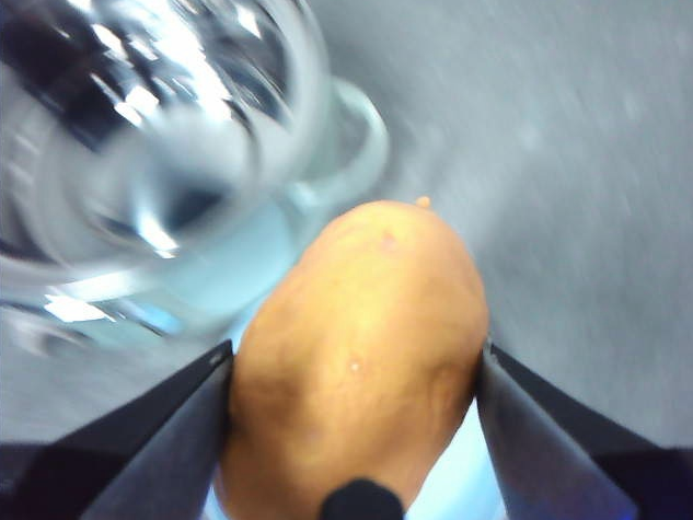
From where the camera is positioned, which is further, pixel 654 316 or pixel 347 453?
pixel 654 316

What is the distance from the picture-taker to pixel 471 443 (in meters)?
0.324

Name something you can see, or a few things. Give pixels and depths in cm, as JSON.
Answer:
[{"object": "potato", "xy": [357, 359], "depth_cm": 9.6}]

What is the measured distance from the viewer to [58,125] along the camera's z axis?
1.149 feet

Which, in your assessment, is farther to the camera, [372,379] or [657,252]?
[657,252]

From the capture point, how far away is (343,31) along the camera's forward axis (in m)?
0.434

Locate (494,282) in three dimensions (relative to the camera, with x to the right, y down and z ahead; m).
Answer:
(0.109, 0.017, 0.363)

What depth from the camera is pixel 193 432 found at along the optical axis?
101 millimetres

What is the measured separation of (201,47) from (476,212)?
0.750 ft

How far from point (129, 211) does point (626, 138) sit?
0.379m

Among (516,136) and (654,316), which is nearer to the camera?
(654,316)

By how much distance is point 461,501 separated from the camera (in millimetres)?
313

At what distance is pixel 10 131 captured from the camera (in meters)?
0.323

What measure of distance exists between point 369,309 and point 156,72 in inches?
12.34

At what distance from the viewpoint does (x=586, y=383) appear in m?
0.340

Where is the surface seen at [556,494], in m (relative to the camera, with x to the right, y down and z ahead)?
(0.038, 0.042, 0.089)

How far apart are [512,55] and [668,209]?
0.177 m

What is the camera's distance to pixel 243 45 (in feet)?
1.048
